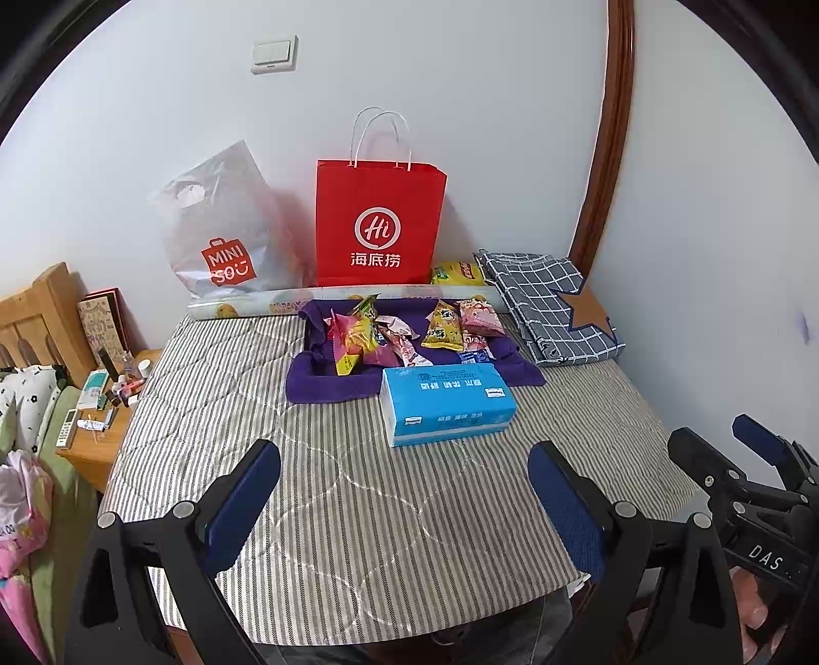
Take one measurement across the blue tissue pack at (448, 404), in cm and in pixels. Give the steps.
Physical size ≈ 9.4 cm
Endpoints: (444, 365), (452, 439)
Size in the image = √((452 − 444)² + (439 − 365)²) = 74 px
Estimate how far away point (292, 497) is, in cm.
29.6
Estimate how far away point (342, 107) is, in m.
0.464
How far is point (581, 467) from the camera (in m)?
0.359
